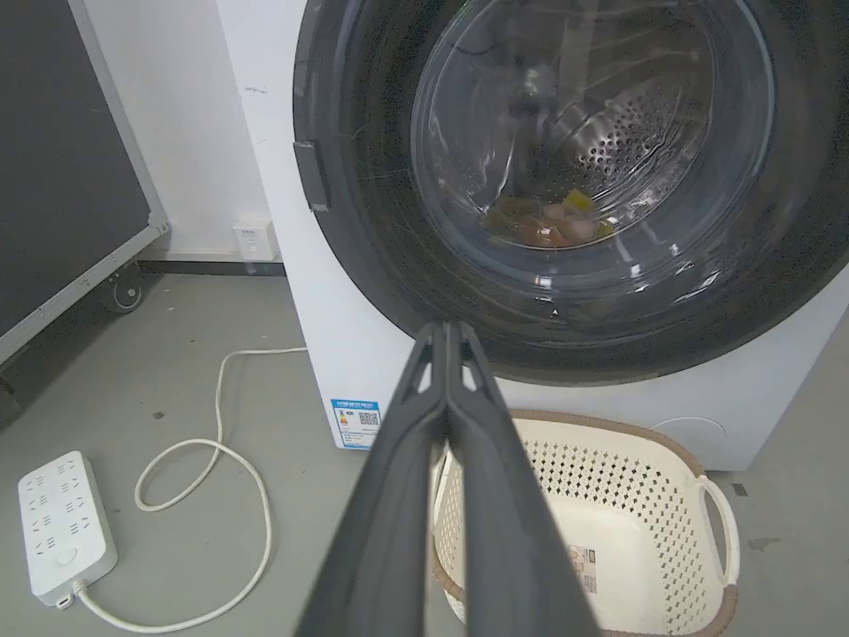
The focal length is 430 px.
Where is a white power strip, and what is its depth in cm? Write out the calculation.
Position in the image: (68, 542)
Edges: (24, 543), (106, 518)
Apparent size = sqrt((106 - 24)^2 + (543 - 518)^2) = 86 px
True size ≈ 11.3 cm
Distance from the camera = focal length * true size / apparent size = 430 * 11.3 / 86 = 56.5 cm
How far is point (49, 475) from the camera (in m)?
0.662
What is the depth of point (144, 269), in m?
1.216
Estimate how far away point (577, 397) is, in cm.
55.6
